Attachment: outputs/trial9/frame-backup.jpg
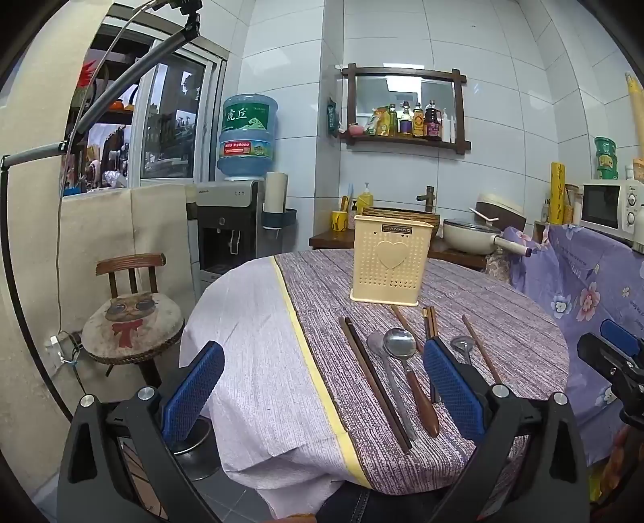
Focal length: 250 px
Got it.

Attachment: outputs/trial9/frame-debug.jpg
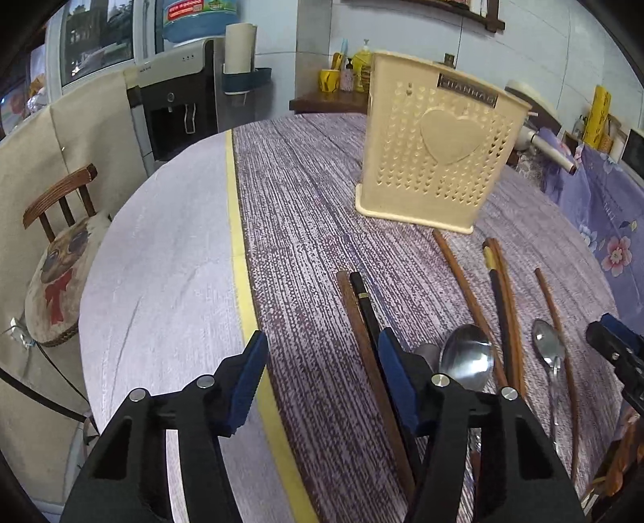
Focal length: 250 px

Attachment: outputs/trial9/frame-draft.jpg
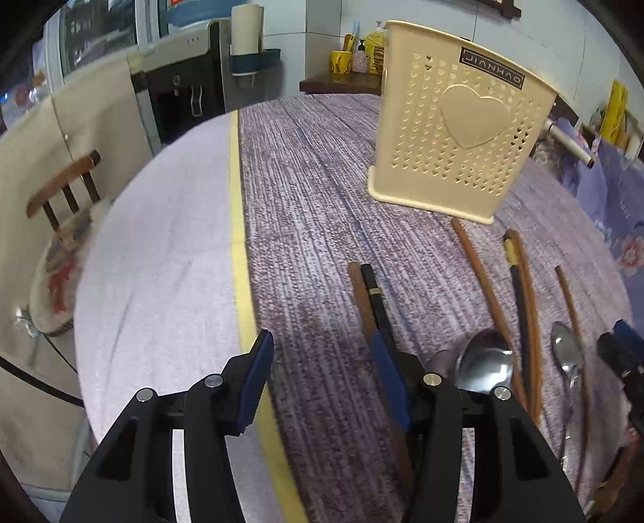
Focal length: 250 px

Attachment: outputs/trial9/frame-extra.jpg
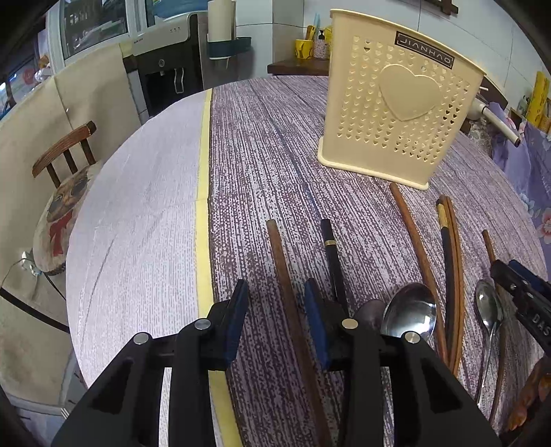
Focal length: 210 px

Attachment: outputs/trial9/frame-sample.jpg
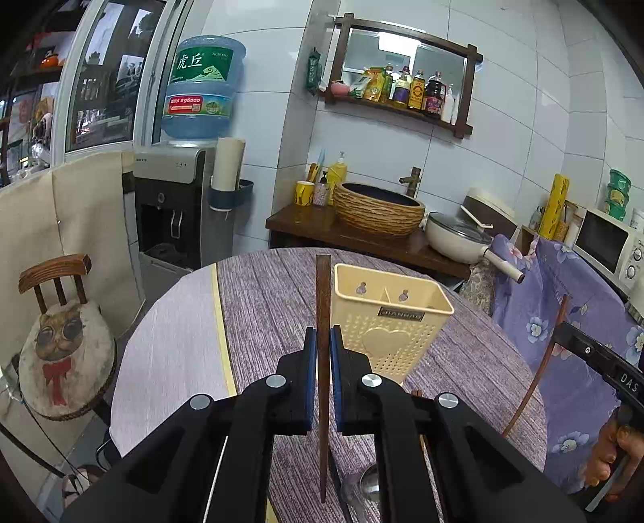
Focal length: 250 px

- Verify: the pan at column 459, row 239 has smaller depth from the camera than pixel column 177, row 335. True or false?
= False.
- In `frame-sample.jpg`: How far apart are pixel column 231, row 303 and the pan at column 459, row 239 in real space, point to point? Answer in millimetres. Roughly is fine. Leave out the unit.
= 744
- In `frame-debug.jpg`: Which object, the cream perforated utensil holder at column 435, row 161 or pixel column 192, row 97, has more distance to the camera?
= pixel column 192, row 97
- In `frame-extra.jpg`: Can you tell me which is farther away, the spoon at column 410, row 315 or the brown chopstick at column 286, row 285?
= brown chopstick
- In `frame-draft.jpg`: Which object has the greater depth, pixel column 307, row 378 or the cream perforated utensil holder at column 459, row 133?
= cream perforated utensil holder at column 459, row 133
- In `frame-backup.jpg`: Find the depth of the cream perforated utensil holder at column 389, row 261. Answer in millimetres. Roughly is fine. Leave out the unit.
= 425
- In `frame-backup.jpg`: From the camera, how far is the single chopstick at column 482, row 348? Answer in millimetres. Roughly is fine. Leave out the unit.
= 297
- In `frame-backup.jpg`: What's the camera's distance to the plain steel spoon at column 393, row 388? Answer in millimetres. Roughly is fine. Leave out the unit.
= 237
